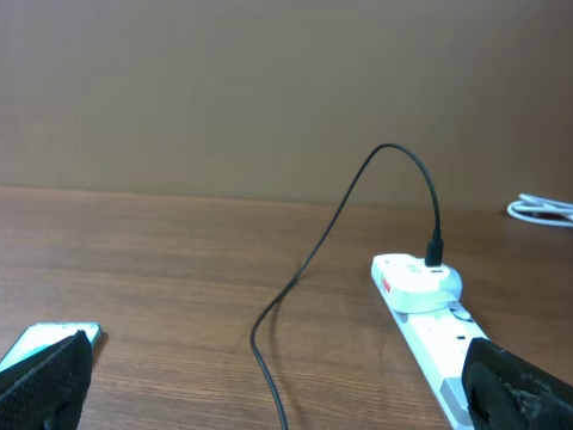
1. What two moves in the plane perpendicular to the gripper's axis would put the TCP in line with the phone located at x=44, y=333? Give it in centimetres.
left by 21 cm, then down by 17 cm
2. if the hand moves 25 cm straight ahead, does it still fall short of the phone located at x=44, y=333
no
